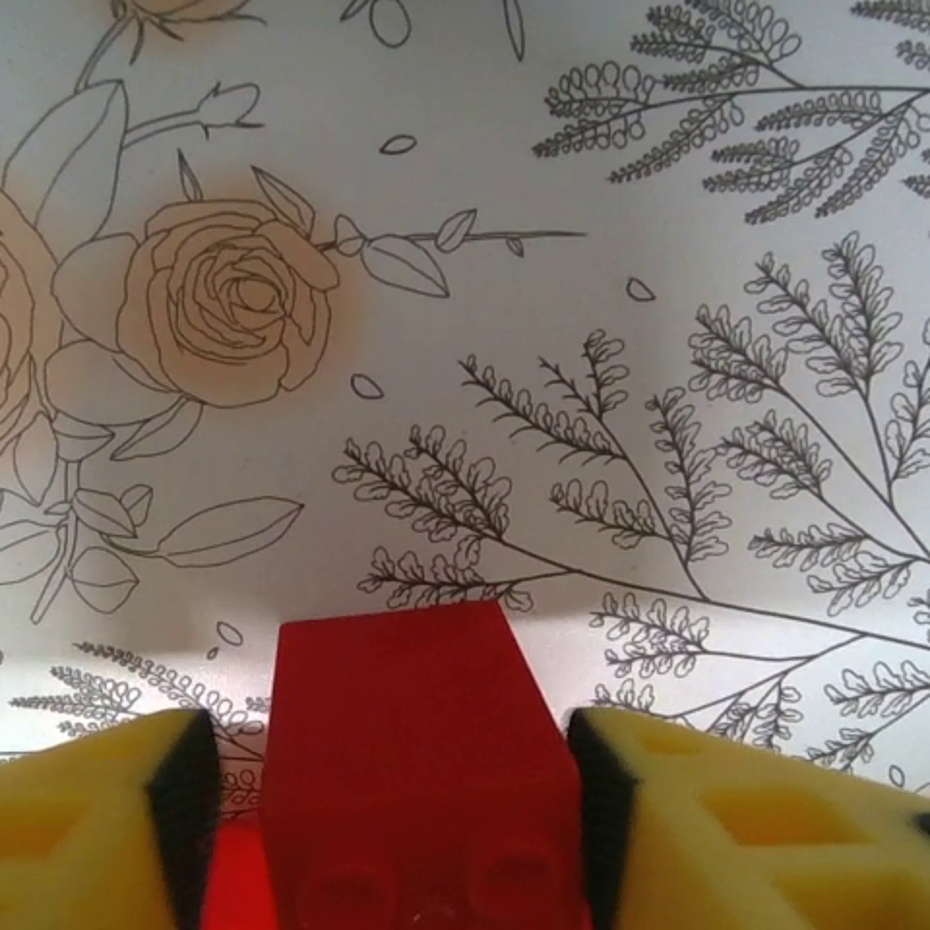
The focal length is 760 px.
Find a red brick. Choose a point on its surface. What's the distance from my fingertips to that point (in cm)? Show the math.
Where the fingertips would meet: at (391, 742), depth ≈ 9.4 cm
Red brick: at (419, 816), depth ≈ 7.3 cm
Forward = object depth − fingertip depth = 7.3 − 9.4 = -2.1 cm
Right of the fingertips ≈ 0.2 cm
Down from the fingertips ≈ 0.0 cm
Straight-line distance = √(forward² + right² + down²) = √((-2.1)² + 0.2² + 0.0²) = 2.1 cm
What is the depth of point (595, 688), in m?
0.11
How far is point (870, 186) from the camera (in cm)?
9.6
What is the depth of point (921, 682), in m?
0.12
